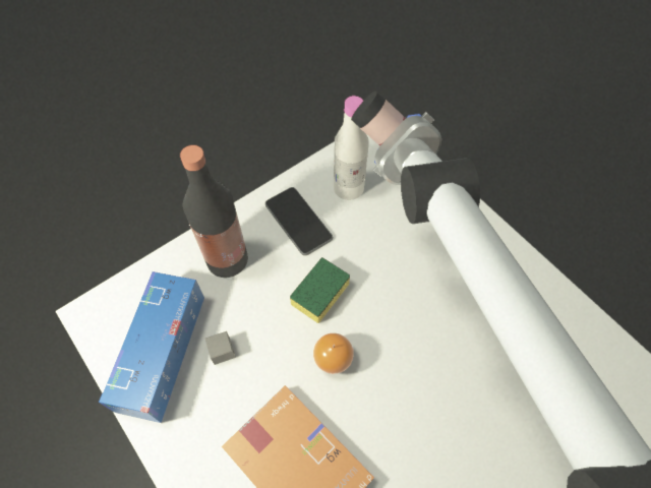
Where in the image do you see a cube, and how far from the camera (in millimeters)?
[220,348], 870 millimeters

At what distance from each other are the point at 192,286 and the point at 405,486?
1.470ft

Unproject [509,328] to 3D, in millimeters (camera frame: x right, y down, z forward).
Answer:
(125, 58, 372)

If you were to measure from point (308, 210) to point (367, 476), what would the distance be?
0.475m

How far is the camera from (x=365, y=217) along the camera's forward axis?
103.4 centimetres

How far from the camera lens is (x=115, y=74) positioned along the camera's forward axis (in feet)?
7.438

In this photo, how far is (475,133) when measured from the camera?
83.21 inches

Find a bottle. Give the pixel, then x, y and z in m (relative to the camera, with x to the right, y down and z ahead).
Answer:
(350, 155), at (0.043, -0.152, 0.932)

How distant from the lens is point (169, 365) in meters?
0.837

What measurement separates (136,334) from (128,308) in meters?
0.115

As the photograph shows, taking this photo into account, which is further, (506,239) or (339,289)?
(506,239)

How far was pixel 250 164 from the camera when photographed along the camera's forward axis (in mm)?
2041

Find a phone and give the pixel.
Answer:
[298,221]

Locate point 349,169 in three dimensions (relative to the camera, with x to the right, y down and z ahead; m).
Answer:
(0.042, -0.133, 0.967)

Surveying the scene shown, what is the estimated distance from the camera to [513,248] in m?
1.001

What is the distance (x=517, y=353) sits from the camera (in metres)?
0.362

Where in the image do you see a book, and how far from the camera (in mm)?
[293,449], 808 mm

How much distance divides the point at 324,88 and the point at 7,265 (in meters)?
1.339

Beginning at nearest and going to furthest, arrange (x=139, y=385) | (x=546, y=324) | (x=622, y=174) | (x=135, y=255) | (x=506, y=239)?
(x=546, y=324)
(x=139, y=385)
(x=506, y=239)
(x=135, y=255)
(x=622, y=174)

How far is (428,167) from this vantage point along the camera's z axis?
19.38 inches

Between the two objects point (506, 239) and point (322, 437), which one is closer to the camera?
point (322, 437)
